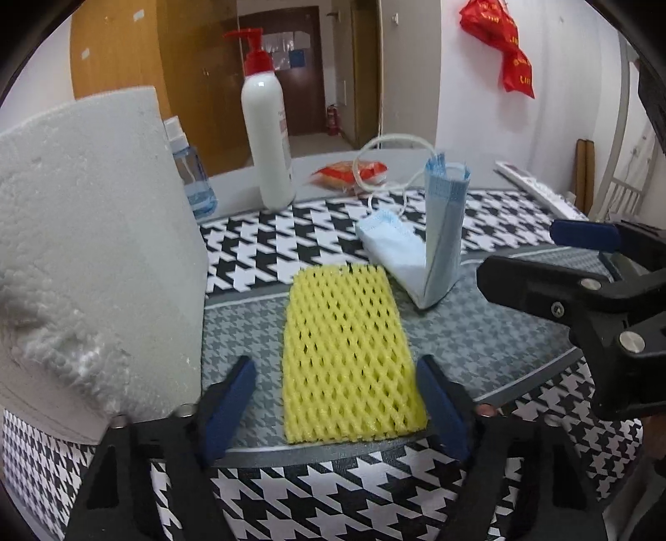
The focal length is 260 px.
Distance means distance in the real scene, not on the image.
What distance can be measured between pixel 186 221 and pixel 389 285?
0.485ft

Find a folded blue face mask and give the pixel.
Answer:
(420, 245)

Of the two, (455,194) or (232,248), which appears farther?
(232,248)

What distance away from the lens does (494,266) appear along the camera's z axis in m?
0.08

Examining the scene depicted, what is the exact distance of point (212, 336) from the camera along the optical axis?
6.25 inches

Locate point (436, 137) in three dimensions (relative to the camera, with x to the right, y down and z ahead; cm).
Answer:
(50.6, -75.6, 104.6)

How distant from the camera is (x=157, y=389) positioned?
8.7cm

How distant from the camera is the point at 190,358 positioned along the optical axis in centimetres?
13.0

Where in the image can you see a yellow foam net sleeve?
(349,358)

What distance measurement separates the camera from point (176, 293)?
12.3 centimetres

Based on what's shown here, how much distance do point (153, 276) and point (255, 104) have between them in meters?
0.17

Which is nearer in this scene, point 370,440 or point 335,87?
point 370,440

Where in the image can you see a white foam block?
[88, 257]

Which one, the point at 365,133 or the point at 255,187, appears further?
the point at 365,133

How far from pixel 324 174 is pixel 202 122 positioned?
1.55 metres

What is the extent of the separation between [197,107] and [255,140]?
155.6 cm

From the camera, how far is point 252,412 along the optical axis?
4.88 inches

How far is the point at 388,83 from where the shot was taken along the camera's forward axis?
1320mm

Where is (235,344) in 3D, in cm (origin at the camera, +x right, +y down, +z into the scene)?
(-6.4, 3.6, 15.4)

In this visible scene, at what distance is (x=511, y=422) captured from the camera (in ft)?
0.20
